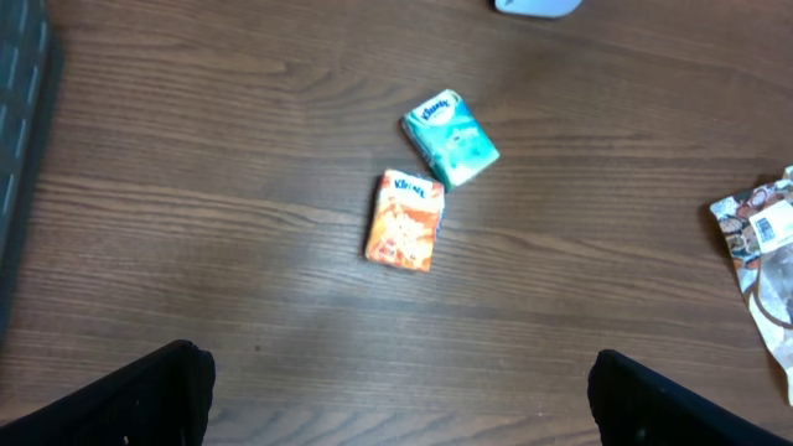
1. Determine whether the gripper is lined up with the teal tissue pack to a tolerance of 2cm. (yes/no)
no
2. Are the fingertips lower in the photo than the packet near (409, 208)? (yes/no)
Yes.
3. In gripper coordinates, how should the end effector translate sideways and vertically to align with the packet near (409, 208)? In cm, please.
Go 0.9cm right and 5.7cm down.
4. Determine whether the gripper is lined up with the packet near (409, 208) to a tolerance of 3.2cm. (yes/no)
no
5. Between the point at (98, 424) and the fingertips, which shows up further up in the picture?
In the picture, the fingertips appear further up.
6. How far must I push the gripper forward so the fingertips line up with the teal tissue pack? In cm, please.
Looks like 26.8cm.
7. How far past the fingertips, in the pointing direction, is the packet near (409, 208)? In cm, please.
Roughly 22.1cm.
